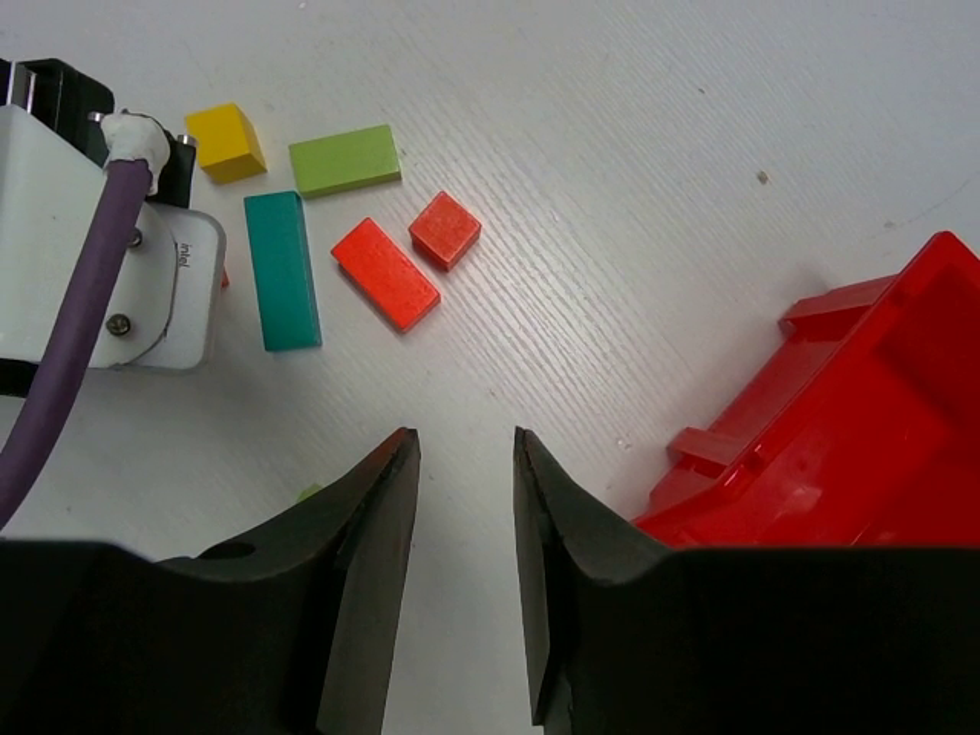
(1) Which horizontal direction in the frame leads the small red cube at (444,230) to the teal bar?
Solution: left
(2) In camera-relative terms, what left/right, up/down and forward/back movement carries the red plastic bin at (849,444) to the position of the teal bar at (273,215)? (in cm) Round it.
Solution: left 29 / up 11 / back 3
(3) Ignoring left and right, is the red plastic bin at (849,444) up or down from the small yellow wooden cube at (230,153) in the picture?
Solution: down
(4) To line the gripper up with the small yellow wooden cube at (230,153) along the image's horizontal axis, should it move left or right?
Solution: left
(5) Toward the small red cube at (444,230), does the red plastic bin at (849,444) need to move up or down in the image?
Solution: up
